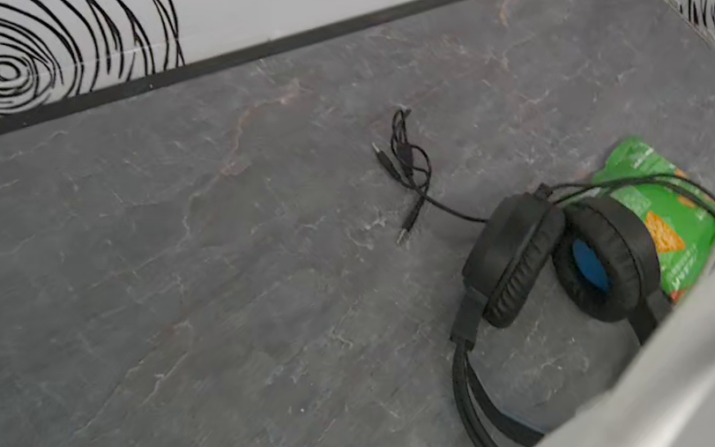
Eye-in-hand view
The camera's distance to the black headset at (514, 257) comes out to 421 millimeters.
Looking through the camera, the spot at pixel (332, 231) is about 544 millimeters away.
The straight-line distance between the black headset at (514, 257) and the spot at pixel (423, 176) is 172 millimeters.
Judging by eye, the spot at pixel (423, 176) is 572 millimeters from the camera.
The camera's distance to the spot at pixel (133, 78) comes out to 673 millimeters.
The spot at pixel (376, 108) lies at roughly 620 millimeters from the camera.
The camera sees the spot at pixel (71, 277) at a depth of 529 millimeters.
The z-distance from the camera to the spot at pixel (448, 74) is 645 millimeters.
